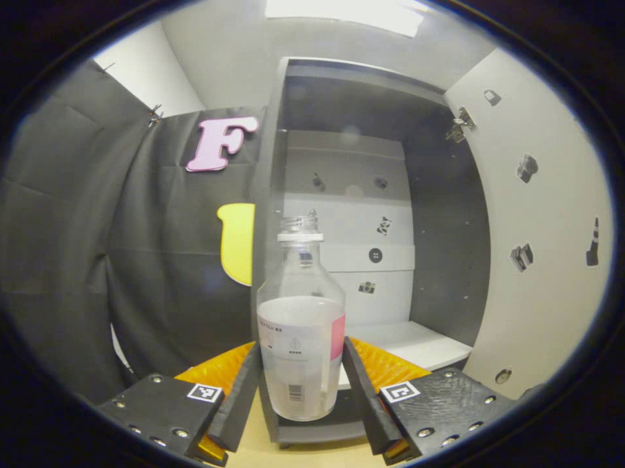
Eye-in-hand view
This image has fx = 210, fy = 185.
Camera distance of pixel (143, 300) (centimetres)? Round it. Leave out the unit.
58
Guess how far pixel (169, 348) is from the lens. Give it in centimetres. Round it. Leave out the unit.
57
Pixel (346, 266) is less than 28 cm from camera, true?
No
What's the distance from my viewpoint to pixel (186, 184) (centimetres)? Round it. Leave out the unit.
71
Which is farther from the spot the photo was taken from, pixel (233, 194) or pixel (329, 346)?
pixel (233, 194)
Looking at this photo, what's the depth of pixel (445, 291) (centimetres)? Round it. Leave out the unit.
39
